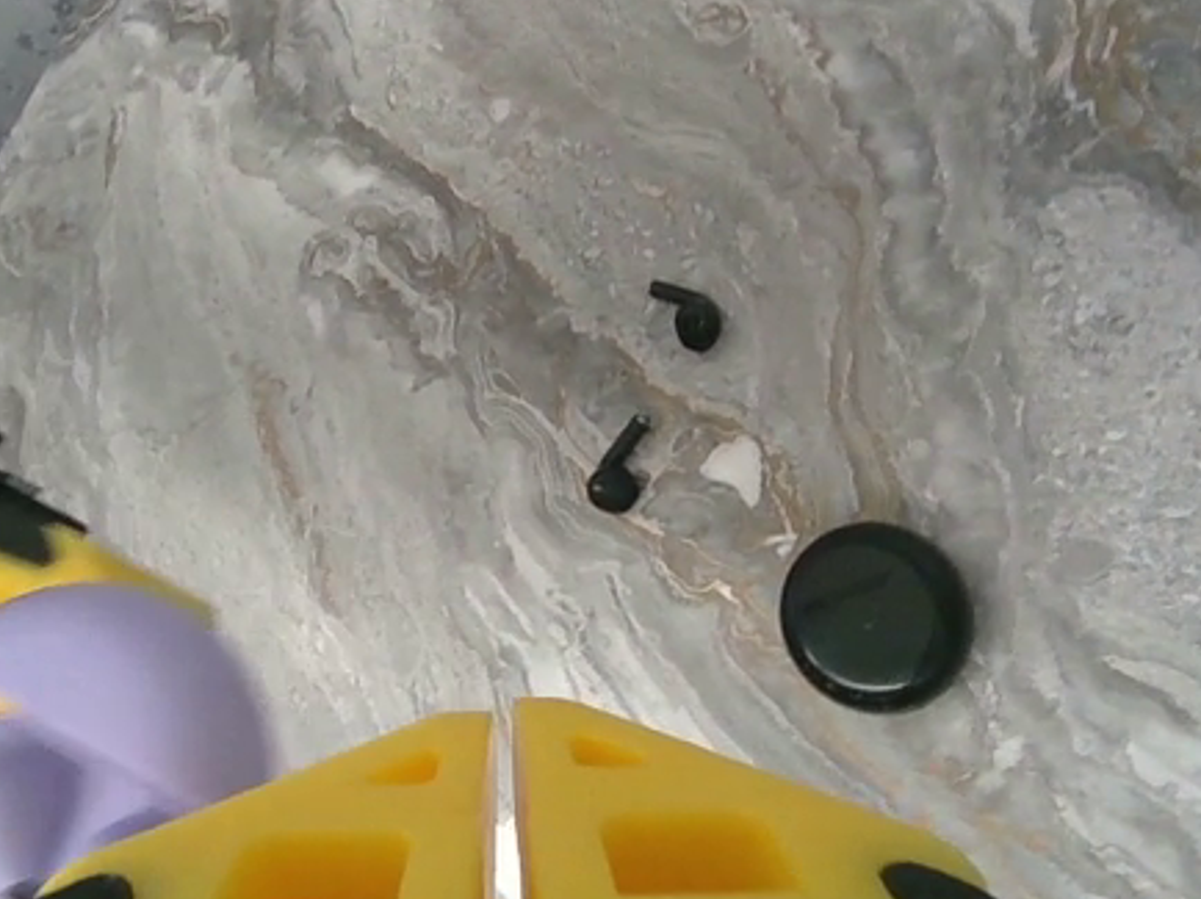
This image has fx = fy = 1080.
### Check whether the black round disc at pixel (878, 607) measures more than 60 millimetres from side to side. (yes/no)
No

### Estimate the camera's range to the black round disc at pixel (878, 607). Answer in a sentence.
Measured from the camera, the black round disc at pixel (878, 607) is 0.277 metres away.

